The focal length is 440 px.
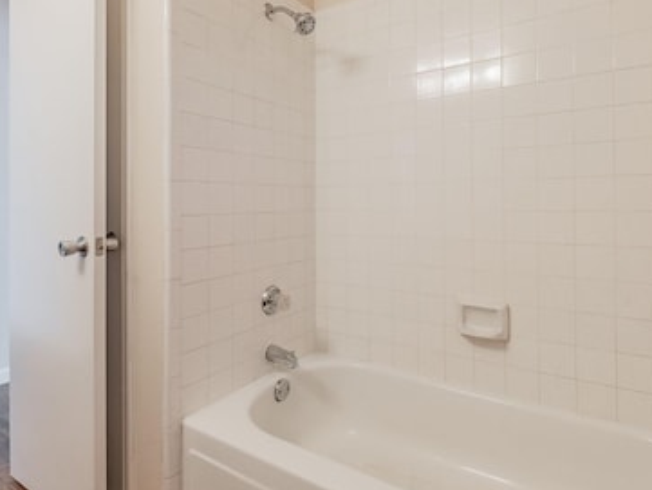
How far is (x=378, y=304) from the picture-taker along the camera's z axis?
6.25 ft

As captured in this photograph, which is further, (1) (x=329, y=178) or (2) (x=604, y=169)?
(1) (x=329, y=178)

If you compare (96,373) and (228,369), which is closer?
(96,373)

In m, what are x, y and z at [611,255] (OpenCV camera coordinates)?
(0.90, 0.03, 1.45)

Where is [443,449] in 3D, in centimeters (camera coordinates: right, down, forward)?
(43, 75, 173)

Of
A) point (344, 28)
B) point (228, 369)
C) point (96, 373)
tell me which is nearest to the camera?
point (96, 373)

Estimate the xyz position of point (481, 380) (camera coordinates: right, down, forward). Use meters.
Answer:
(0.57, 0.49, 1.70)

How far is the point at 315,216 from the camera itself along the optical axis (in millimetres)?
2024

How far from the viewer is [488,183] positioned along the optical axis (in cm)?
163

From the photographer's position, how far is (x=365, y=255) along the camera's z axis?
1.92 metres

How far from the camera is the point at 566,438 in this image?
1.52m

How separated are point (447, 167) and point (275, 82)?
76cm

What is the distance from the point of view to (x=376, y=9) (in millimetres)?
1794

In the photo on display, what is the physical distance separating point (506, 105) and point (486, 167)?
224mm

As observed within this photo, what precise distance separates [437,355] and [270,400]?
2.21 ft

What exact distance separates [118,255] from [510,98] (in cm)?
148

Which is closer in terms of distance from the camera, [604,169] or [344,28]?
[604,169]

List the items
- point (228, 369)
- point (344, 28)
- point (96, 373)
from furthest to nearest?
1. point (344, 28)
2. point (228, 369)
3. point (96, 373)

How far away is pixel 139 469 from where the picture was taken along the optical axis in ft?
4.82

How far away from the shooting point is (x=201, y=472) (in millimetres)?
1380

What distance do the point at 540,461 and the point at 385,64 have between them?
1562 millimetres

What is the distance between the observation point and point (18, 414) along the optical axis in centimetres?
163

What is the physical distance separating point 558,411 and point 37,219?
74.5 inches
